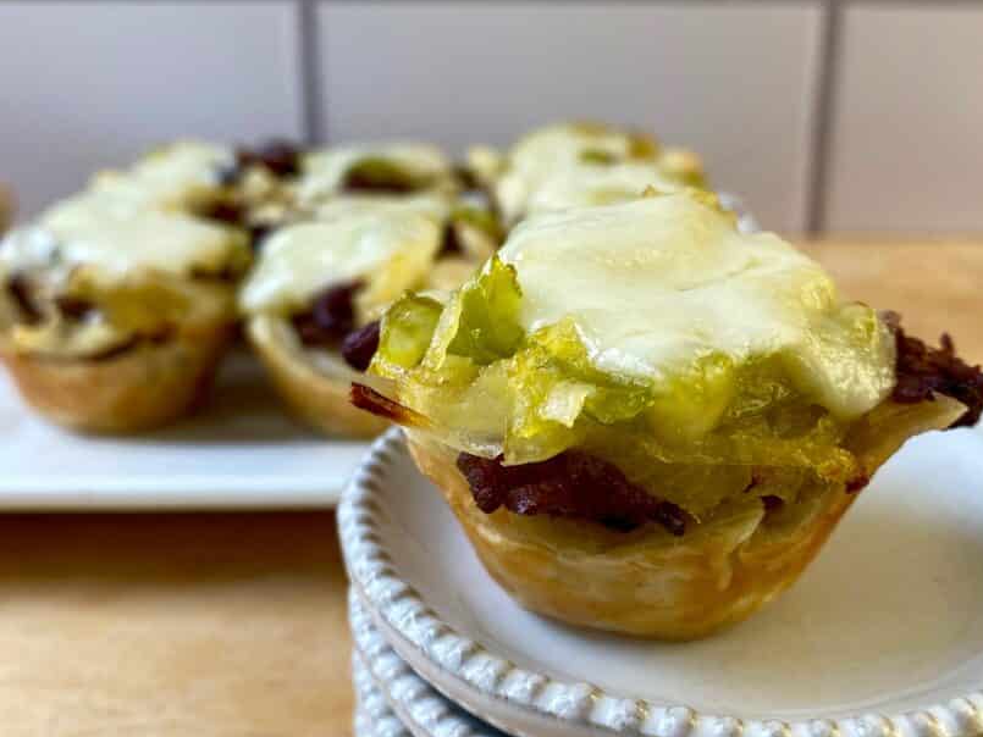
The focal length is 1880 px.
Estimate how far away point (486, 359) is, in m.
0.208
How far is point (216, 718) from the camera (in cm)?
26.4
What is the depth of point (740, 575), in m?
0.215
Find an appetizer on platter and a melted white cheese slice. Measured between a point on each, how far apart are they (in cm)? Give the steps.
Appetizer on platter: pixel (651, 410), depth ≈ 20.1 cm
Melted white cheese slice: pixel (696, 299), depth ≈ 21.3 cm
Gap across the image ≈ 1.4 cm
Depth gap = 21.3 - 20.1 = 1.2 cm
Distance = √(gap across the image² + depth gap²) = √(1.4² + 1.2²) = 1.8 cm
